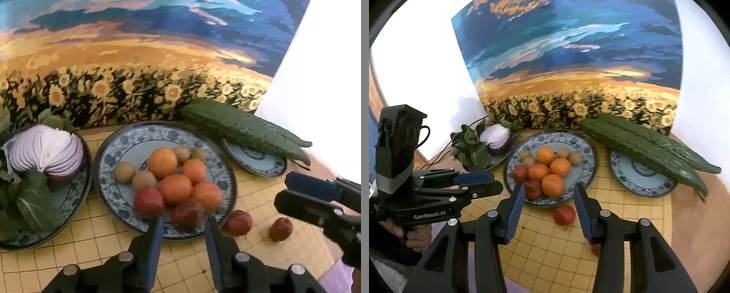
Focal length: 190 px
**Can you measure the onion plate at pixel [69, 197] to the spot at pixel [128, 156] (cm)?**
8.9

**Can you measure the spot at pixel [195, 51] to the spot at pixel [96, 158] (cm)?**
19.6

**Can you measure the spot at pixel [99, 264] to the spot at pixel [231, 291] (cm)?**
13.5

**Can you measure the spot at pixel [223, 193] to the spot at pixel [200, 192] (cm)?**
5.0

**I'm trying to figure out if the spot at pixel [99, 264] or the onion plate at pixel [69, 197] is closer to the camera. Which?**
spot at pixel [99, 264]

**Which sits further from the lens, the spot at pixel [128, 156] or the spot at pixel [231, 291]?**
spot at pixel [128, 156]

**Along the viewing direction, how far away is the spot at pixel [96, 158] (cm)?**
19.6

